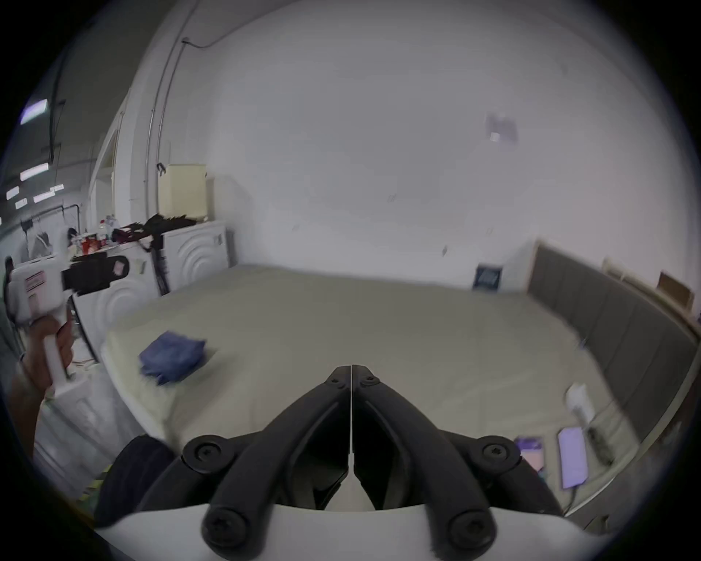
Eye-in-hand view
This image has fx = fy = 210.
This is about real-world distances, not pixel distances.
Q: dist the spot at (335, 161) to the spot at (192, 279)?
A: It's about 1232 mm.
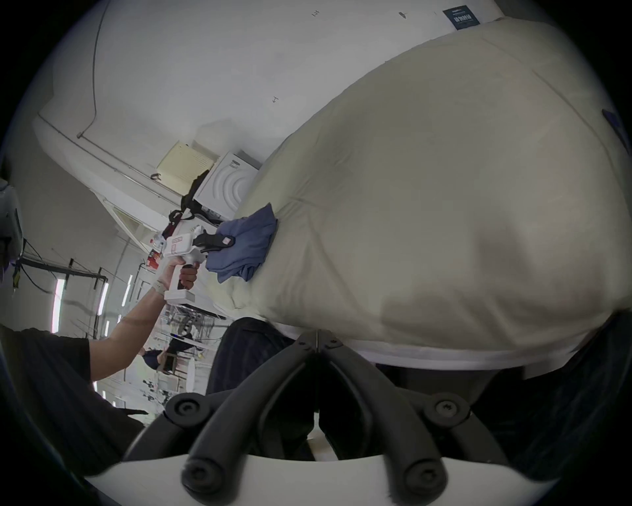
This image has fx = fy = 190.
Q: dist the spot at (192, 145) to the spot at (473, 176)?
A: It's about 2183 mm.
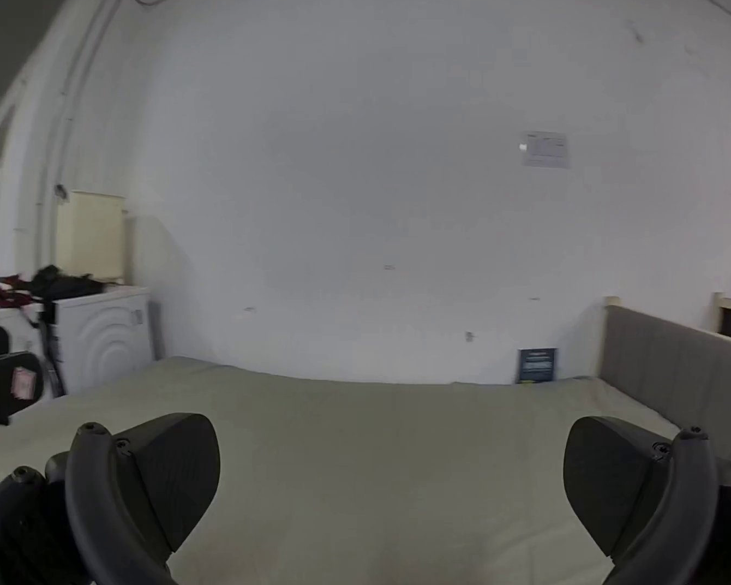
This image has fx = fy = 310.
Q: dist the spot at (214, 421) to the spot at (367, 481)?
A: It's about 516 mm.
